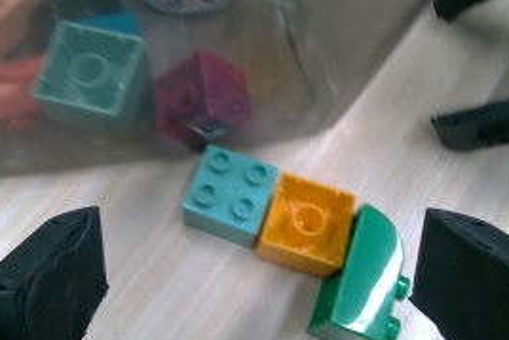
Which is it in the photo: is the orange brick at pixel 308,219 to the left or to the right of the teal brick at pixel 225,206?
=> right
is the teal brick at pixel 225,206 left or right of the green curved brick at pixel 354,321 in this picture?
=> left
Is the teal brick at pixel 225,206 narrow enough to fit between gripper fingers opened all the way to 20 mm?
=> nope
